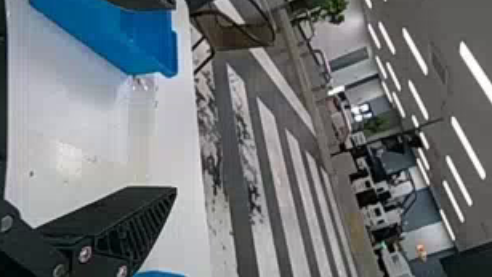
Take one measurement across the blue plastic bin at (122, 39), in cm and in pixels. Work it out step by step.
Actual size ~ 21.7 cm
Edges: (34, 7), (177, 52)
Size in the image = sqrt((177 - 34)**2 + (52 - 7)**2) = 150 px
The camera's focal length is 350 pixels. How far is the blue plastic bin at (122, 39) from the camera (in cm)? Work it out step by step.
Depth = focal length * actual size / size in the image = 350 * 21.7 / 150 = 50.6 cm
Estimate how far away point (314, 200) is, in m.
4.956
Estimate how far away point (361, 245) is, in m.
6.834
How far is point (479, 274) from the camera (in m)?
1.373
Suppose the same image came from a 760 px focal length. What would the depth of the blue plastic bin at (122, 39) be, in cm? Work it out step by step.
Depth = focal length * actual size / size in the image = 760 * 21.7 / 150 = 109.9 cm
